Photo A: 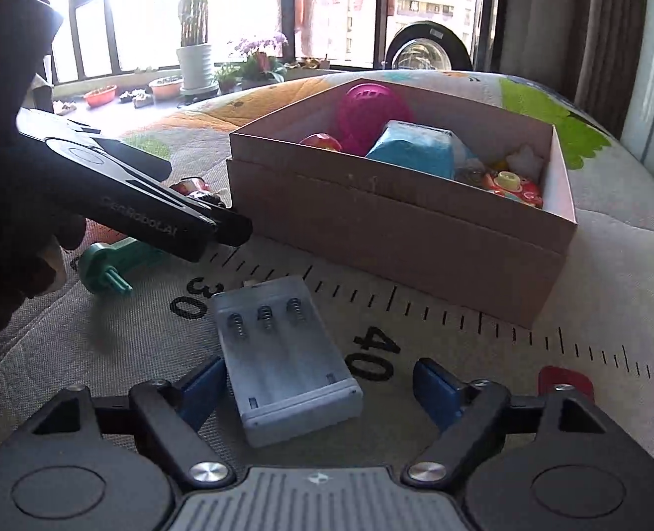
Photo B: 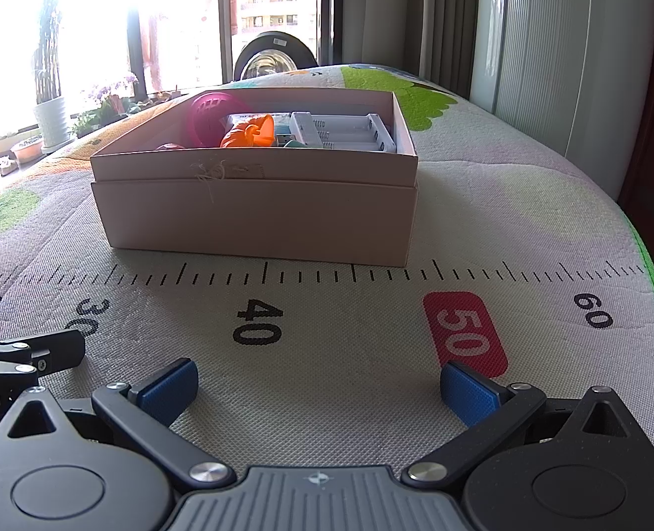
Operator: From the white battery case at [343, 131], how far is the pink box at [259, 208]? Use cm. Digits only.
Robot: 13.0
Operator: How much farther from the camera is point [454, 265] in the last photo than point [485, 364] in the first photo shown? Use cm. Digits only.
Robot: 5.3
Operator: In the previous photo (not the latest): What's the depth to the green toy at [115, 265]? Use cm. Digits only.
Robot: 19.4
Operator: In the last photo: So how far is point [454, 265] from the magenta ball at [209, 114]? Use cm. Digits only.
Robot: 25.7
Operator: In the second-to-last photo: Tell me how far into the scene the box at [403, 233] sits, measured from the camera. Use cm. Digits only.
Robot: 18.7
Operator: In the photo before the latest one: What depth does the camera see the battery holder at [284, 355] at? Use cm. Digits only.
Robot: 15.3
